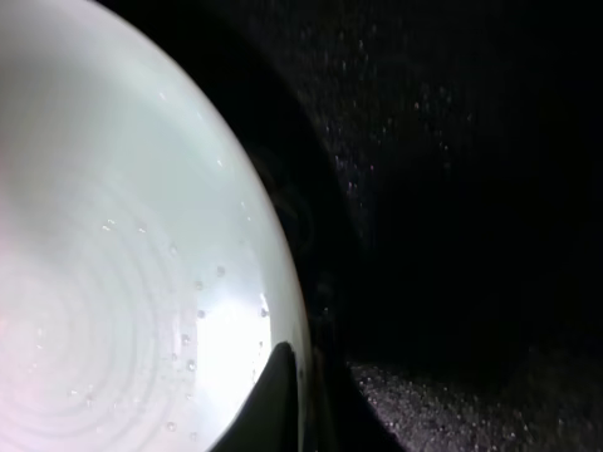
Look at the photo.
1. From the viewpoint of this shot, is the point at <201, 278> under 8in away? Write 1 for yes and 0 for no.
1
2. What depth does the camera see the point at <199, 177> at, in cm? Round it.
10cm
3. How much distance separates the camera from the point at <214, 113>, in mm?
102mm
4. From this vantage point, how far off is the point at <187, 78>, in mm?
103mm
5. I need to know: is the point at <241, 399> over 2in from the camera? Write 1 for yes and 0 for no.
1
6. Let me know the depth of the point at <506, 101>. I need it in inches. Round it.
4in
